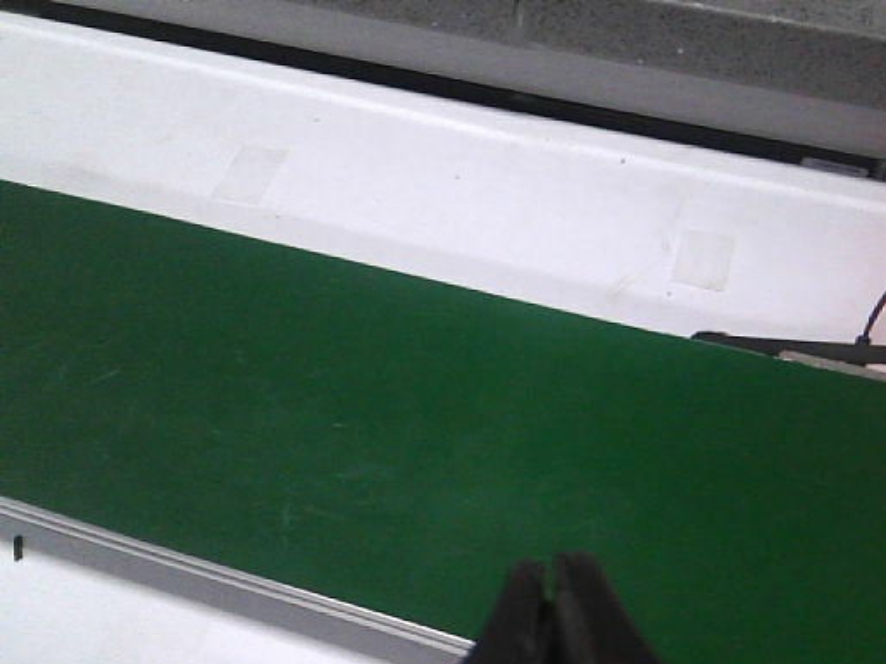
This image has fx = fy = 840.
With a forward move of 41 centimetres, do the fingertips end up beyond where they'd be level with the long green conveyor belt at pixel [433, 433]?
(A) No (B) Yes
B
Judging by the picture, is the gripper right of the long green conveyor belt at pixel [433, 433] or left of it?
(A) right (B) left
A
